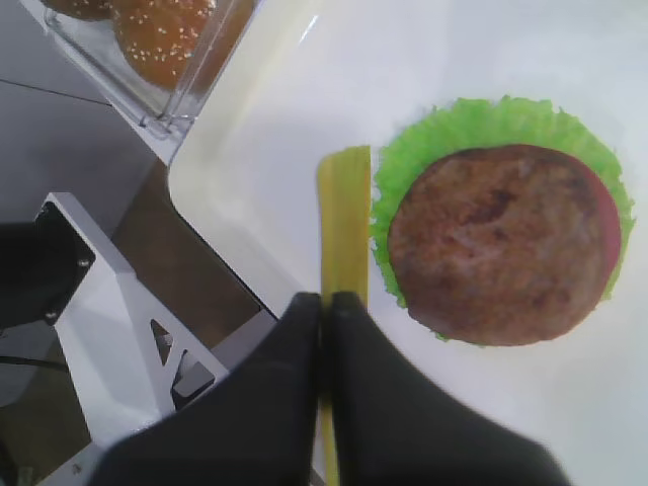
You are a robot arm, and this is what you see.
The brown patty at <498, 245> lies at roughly 212 millimeters from the camera.
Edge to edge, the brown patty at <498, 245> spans 89 millimeters.
